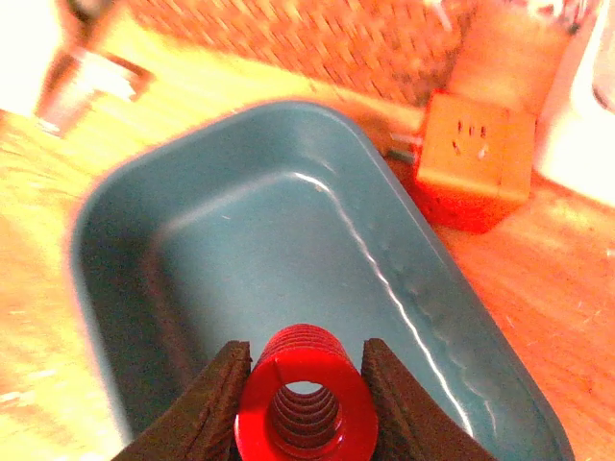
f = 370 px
Find the depth of point x=548, y=235. Answer: 247 mm
What's the camera's distance to point x=574, y=33? Answer: 305 mm
Could you work out the distance between point x=540, y=125 and point x=197, y=253? Answer: 247 mm
Tell me: point x=267, y=36 or point x=553, y=403, which is nearer the camera? Answer: point x=553, y=403
